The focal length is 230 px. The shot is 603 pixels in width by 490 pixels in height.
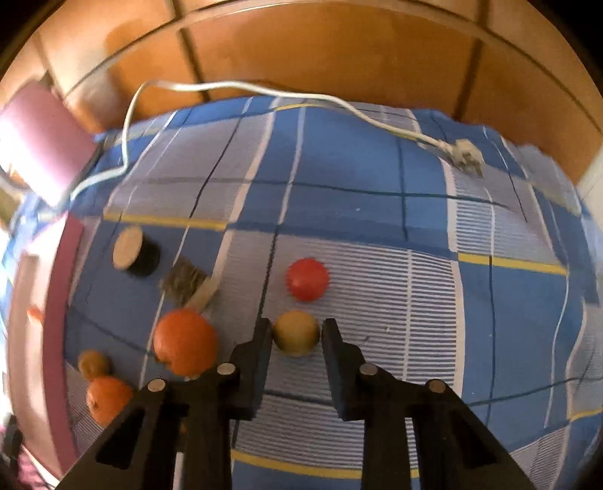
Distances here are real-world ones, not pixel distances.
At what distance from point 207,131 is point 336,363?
27.7 centimetres

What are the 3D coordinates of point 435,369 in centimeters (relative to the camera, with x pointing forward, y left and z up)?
(11.6, -8.7, -6.7)

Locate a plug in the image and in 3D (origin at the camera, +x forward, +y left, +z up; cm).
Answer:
(466, 151), at (16.6, -17.0, 11.2)

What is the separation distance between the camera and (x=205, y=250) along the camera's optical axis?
16.5 centimetres

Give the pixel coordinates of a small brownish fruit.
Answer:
[93, 363]

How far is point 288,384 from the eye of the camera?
0.122 m

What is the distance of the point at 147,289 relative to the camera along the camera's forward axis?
15.4cm

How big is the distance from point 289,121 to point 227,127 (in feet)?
0.251

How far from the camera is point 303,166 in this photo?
0.192 m

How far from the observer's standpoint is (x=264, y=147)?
0.684 feet

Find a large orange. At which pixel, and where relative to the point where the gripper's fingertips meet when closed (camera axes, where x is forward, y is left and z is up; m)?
[185, 345], offset (-0.024, 0.059, -0.006)

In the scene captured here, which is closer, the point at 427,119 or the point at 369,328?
the point at 369,328

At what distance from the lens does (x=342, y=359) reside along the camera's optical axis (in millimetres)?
85

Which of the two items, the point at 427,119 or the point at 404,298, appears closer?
the point at 404,298

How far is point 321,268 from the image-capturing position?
133 millimetres

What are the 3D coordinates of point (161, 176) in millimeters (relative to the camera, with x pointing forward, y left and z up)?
(206, 145, 92)

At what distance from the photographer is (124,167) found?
0.730ft

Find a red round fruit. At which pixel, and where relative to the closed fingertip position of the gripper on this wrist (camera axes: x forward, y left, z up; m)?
(307, 279), offset (0.002, -0.005, 0.027)

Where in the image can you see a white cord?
(236, 84)

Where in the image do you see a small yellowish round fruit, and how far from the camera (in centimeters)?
(296,332), 11.2 centimeters

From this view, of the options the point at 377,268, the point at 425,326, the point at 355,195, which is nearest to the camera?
the point at 425,326

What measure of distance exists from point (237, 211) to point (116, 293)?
0.128m

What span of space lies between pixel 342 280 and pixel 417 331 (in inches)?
2.38
